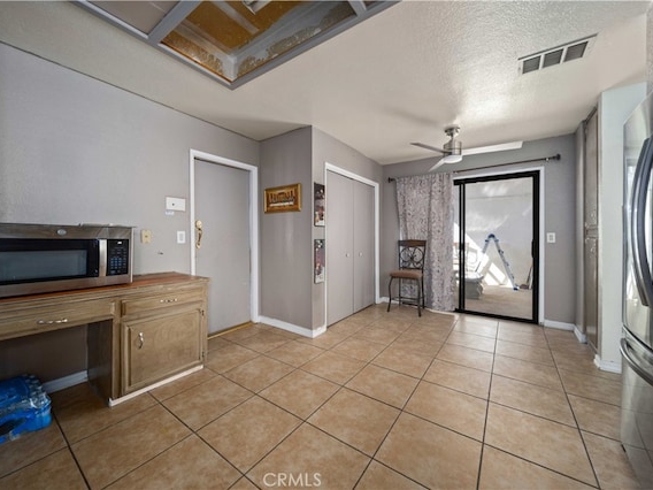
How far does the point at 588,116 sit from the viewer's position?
2836 millimetres

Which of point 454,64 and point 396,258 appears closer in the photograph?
point 454,64

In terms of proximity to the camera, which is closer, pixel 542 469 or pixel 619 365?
pixel 542 469

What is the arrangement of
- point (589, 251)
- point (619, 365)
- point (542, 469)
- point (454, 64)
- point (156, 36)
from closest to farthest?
point (542, 469) < point (156, 36) < point (454, 64) < point (619, 365) < point (589, 251)

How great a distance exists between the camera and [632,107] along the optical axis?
2.29 meters

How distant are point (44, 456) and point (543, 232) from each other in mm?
5038

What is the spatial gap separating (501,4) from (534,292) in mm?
3425

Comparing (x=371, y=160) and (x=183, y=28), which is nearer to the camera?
(x=183, y=28)

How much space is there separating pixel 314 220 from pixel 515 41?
2.17 metres

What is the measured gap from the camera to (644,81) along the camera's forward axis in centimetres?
224

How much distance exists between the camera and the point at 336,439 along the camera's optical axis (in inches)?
60.3

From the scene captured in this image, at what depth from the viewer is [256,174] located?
3.47 meters

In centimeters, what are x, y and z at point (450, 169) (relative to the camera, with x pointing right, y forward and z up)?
(189, 406, 116)

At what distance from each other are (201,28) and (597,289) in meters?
3.94

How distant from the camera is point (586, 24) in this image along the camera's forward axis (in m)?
1.62

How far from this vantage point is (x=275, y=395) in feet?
6.39

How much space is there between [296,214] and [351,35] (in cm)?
186

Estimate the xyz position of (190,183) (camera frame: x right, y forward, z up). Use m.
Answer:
(-1.46, 2.74, 0.66)

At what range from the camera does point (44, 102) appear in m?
1.86

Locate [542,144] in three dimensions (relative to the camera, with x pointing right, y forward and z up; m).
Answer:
(2.80, 3.48, 1.31)

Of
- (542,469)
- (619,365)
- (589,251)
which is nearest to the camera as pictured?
(542,469)

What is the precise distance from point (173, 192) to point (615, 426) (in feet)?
12.6

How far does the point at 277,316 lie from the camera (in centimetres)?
337
